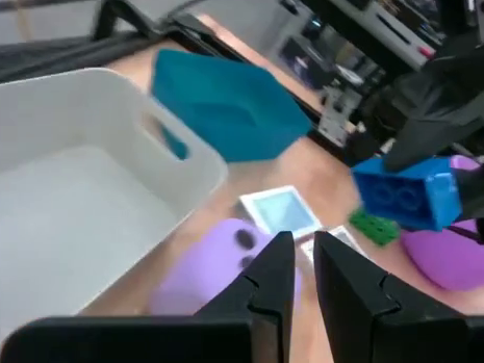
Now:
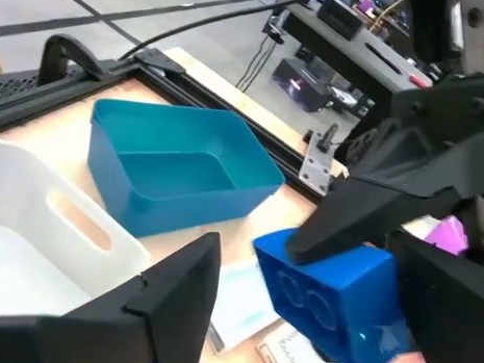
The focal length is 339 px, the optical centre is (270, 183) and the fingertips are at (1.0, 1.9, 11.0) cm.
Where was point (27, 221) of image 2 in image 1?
[115, 141]
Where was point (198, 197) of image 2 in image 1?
[243, 131]
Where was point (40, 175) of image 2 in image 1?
[133, 98]
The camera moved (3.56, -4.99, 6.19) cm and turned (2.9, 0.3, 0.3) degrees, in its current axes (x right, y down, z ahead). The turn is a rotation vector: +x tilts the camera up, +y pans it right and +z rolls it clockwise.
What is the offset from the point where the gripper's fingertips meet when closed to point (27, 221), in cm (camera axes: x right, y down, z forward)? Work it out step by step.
In image 1: (115, 141)
Lens distortion: small
Without the rotation = (115, 141) rotated by (-2.9, -0.3, -0.3) degrees = (113, 159)
Disparity in x = 113 - 27 = 86 px
Pixels from centre = 113 - 270 = -157 px
Depth = (focal length * move right - pixels from centre * move ahead) / disparity = (339 * 3.56 - (-157) * 6.19) / 86 = (1206.84 - (-971.83)) / 86 = 2178.67 / 86 = 25.3 cm
Right of the camera ~ -18.4 cm
Down from the camera ~ 2.8 cm
From the fingertips = (right, down, depth) - fingertips = (-18.4, 2.8, 25.3) - (1.0, 1.9, 11.0) = (-19.4, 0.9, 14.3) cm
If I closed now, would that point be between the fingertips? no
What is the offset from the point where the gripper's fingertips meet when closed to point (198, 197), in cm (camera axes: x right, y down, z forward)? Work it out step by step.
In image 1: (243, 131)
Lens distortion: small
Without the rotation = (243, 131) rotated by (-2.9, -0.3, -0.3) degrees = (241, 149)
Disparity in y = 149 - 197 = -48 px
Pixels from centre = 149 - 183 = -34 px
Depth = (focal length * move down - pixels from centre * move ahead) / disparity = (339 * (-4.99) - (-34) * 6.19) / (-48) = (-1691.61 - (-210.46)) / (-48) = -1481.15 / (-48) = 30.9 cm
Right of the camera = (x - centre x) * depth / focal length = (198 - 270) * 30.9 / 339 = -6.6 cm
Down from the camera = (y - centre y) * depth / focal length = (197 - 183) * 30.9 / 339 = 1.3 cm
From the fingertips = (right, down, depth) - fingertips = (-6.6, 1.3, 30.9) - (1.0, 1.9, 11.0) = (-7.6, -0.6, 19.9) cm
If I closed now, would that point be between the fingertips? no
